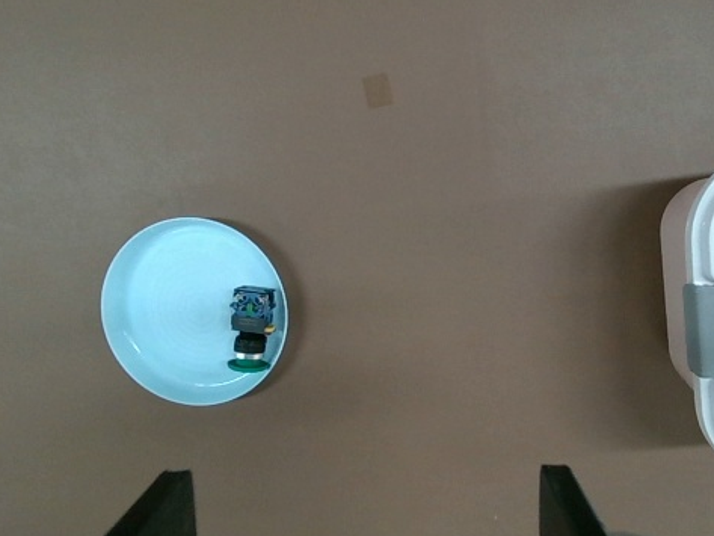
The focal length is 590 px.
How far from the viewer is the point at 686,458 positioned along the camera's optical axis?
540 millimetres

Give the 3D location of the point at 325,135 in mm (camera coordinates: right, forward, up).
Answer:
(-29, 549, 124)

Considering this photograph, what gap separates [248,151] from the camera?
0.563 meters

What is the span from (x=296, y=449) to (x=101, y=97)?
39.3 cm

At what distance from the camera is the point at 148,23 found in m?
0.559

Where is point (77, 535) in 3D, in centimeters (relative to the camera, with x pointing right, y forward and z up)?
(-29.7, 65.4, -28.5)

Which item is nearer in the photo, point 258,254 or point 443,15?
point 443,15

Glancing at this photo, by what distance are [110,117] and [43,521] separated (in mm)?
435

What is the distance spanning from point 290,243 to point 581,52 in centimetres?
32.1

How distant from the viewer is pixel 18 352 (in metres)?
0.633

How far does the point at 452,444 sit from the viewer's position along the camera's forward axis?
22.62 inches

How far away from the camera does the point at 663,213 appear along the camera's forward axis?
501 millimetres

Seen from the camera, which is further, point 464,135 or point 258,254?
point 258,254

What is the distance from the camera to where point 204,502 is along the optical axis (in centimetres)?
62.5

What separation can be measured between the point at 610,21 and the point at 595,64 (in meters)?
0.038

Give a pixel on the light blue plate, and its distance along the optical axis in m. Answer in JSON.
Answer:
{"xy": [153, 311], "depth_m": 0.600}

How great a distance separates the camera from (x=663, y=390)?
534 mm

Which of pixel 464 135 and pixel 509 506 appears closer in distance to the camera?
pixel 464 135
